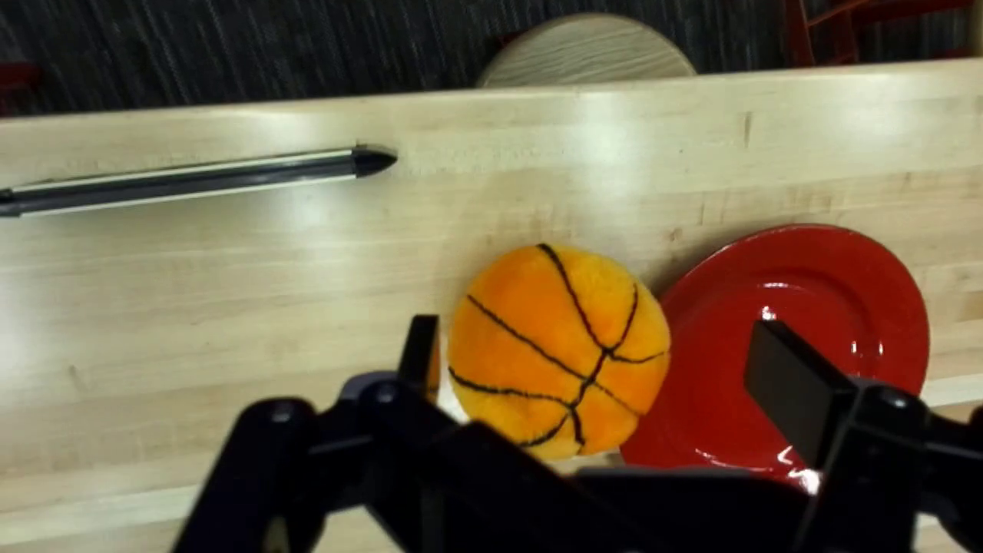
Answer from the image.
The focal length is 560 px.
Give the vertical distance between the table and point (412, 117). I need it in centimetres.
0.0 centimetres
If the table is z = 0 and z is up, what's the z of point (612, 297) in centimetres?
8.8 centimetres
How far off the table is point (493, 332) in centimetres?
7.9 centimetres
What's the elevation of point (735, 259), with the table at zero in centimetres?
1.6 centimetres
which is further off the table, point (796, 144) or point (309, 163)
point (309, 163)
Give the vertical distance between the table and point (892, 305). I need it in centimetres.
2.0 centimetres
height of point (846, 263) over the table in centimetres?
1.9 centimetres
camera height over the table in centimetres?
37.9 centimetres
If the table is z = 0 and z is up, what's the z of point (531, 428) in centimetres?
10.7 centimetres
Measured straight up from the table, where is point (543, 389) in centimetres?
10.7 centimetres
